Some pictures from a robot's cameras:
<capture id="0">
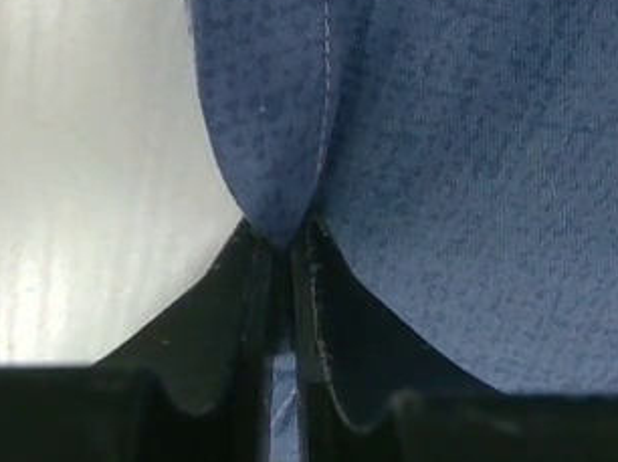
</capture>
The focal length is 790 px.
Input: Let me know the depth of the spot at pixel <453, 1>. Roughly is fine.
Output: 112mm
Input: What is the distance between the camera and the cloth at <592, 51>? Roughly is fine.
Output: 116mm
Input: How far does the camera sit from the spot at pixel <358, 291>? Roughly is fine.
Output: 105mm
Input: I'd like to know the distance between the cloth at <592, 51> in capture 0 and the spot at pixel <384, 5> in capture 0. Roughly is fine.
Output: 32mm
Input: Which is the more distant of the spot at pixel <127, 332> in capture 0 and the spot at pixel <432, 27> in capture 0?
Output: the spot at pixel <127, 332> in capture 0
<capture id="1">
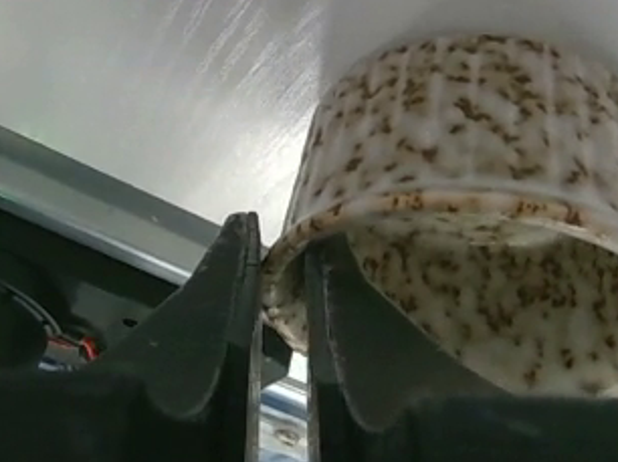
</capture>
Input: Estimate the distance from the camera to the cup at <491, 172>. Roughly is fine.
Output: 111mm
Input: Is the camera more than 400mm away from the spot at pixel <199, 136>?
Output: no
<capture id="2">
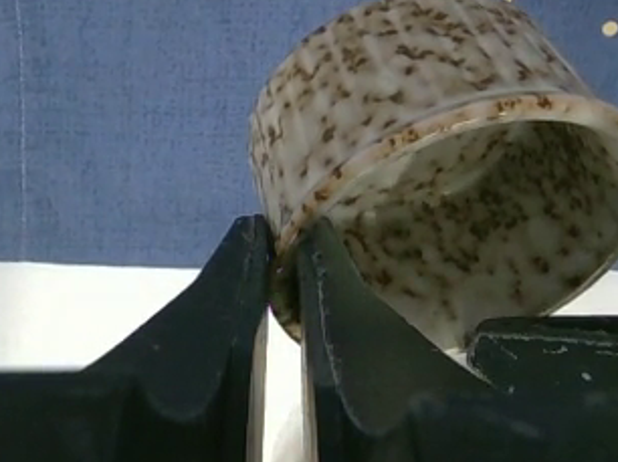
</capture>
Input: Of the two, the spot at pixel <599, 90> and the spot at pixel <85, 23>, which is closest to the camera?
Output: the spot at pixel <85, 23>
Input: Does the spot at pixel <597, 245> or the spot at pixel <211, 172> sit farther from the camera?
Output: the spot at pixel <211, 172>
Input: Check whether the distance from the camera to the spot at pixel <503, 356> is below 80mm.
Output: no
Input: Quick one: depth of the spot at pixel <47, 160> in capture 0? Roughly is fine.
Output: 142mm
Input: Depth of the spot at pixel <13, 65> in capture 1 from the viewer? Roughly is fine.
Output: 165mm
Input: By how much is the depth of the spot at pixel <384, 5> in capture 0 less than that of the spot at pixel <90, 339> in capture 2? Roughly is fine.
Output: 263mm
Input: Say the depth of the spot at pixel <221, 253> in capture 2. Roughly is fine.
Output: 121mm
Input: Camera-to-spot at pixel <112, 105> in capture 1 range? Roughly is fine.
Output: 170mm
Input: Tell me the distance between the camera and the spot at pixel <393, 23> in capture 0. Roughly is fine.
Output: 115mm
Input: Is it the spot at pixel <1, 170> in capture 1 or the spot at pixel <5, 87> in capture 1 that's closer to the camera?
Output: the spot at pixel <5, 87> in capture 1
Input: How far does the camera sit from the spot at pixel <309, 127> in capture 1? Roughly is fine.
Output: 150mm
